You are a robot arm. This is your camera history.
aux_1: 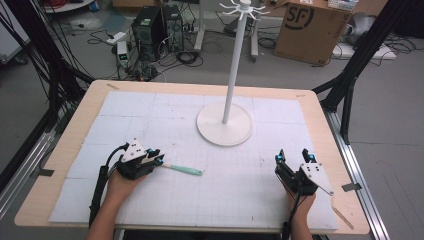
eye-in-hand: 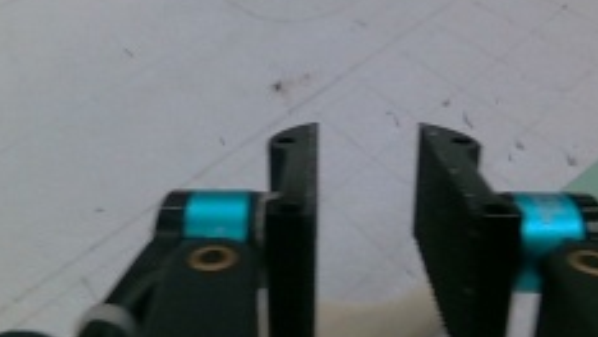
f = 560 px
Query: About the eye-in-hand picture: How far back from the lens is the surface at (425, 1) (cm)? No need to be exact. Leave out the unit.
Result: 20
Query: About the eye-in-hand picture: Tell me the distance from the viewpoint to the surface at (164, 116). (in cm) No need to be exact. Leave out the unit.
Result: 17
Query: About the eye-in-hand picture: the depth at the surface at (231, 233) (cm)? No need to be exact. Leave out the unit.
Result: 8
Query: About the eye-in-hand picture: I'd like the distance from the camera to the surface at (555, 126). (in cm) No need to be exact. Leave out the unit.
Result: 16
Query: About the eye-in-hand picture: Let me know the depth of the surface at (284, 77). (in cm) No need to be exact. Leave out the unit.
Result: 18
